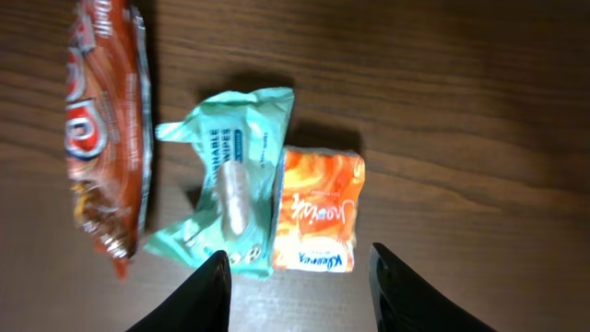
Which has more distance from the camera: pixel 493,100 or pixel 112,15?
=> pixel 493,100
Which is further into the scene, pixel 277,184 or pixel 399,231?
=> Farther: pixel 399,231
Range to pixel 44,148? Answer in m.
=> 0.203 m from the camera.
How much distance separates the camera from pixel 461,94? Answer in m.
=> Looks like 0.198 m.
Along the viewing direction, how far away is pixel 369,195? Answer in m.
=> Close to 0.208 m.
